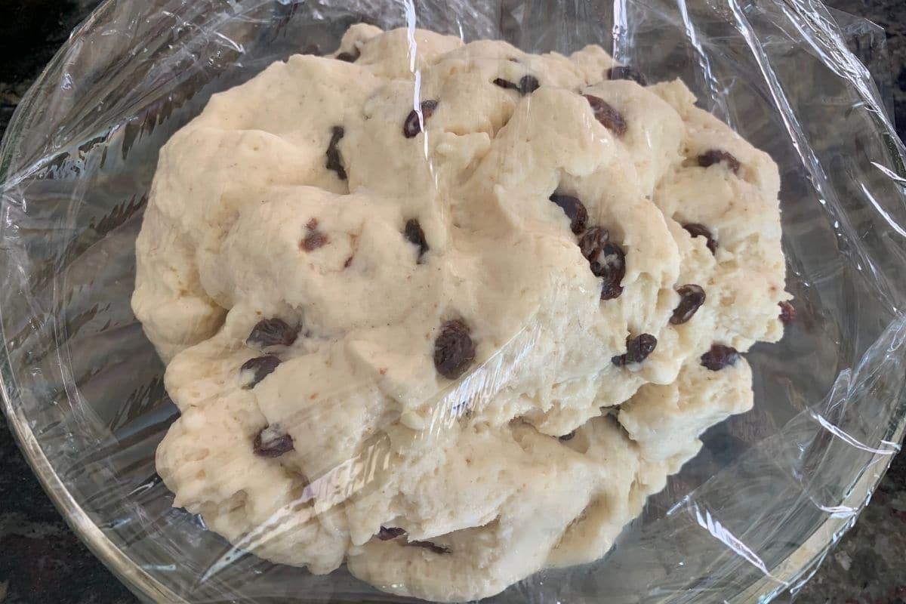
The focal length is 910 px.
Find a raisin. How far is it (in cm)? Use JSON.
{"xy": [453, 349], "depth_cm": 22.9}
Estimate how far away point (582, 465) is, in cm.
26.3
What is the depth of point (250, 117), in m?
0.288
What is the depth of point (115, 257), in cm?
29.9
